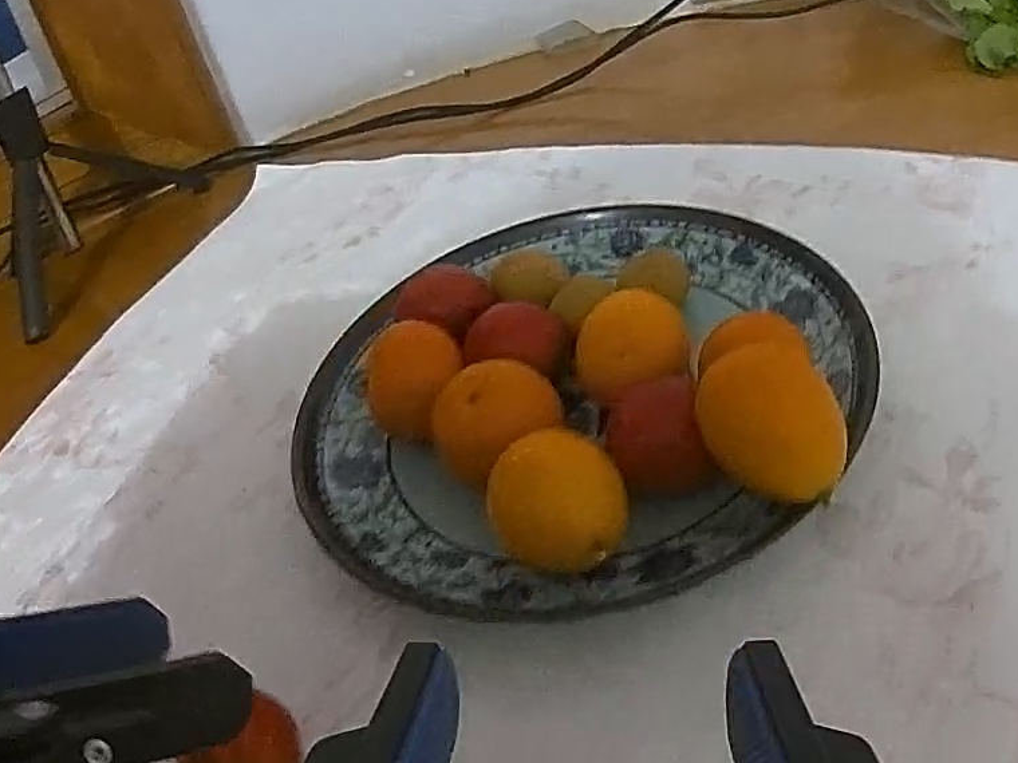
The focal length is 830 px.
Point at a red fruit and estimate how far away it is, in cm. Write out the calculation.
Position in the image: (531, 335)
Edges: (472, 326), (569, 346)
Size in the image = sqrt((569 - 472)**2 + (346 - 326)**2) = 99 px
Physical size ~ 2.9 cm
Distance from the camera = focal length * physical size / size in the image = 830 * 2.9 / 99 = 24.3 cm
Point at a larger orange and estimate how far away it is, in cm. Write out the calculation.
Position in the image: (494, 402)
Edges: (440, 454), (539, 374)
Size in the image = sqrt((539 - 440)**2 + (454 - 374)**2) = 127 px
Physical size ~ 3.3 cm
Distance from the camera = focal length * physical size / size in the image = 830 * 3.3 / 127 = 21.6 cm
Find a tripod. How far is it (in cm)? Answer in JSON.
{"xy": [18, 130], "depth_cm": 39.1}
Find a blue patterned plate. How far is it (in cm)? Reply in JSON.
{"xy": [382, 503], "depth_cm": 23.2}
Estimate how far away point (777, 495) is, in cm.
18.2
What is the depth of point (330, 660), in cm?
20.7
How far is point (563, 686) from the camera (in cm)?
19.0
